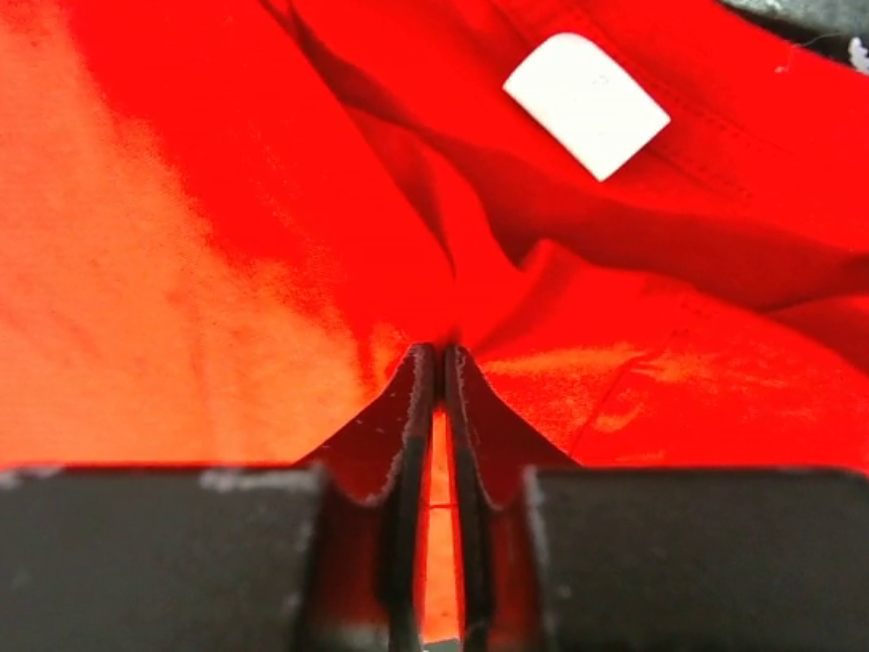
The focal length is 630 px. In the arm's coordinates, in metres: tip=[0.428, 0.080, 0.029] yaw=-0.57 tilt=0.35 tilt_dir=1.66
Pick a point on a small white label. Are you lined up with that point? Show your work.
Small white label: at (579, 95)
Going straight down, the gripper lands at: (439, 356)
Error right in the picture ≈ 0.026 m
Error up in the picture ≈ 0.064 m
Picture right, in the arm's axes = (cos(yaw), sin(yaw)) = (cos(-0.57), sin(-0.57)) = (0.842, -0.540)
Picture up, in the arm's axes = (-sin(yaw), cos(yaw)) = (0.540, 0.842)
Move = error right × picture right + error up × picture up = 0.026 × (0.842, -0.540) + 0.064 × (0.540, 0.842) = (0.056, 0.040) m
Target = tip + move = (0.428, 0.080) + (0.056, 0.040) = (0.484, 0.120) m
Length of the move = √(0.056² + 0.040²) = 0.069 m
Lined up (within 0.02 m)? 0.069 ≥ 0.02, so no
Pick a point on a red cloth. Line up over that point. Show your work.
Red cloth: at (235, 163)
Going straight down, the gripper lands at: (439, 356)
Error right in the picture ≈ -0.051 m
Error up in the picture ≈ 0.040 m
Picture right, in the arm's axes = (cos(yaw), sin(yaw)) = (cos(-0.57), sin(-0.57)) = (0.842, -0.540)
Picture up, in the arm's axes = (-sin(yaw), cos(yaw)) = (0.540, 0.842)
Move = error right × picture right + error up × picture up = -0.051 × (0.842, -0.540) + 0.040 × (0.540, 0.842) = (-0.021, 0.061) m
Target = tip + move = (0.428, 0.080) + (-0.021, 0.061) = (0.407, 0.141) m
Length of the move = √((-0.021)² + 0.061²) = 0.065 m
Already lined up (within 0.02 m)? 0.065 ≥ 0.02, so no
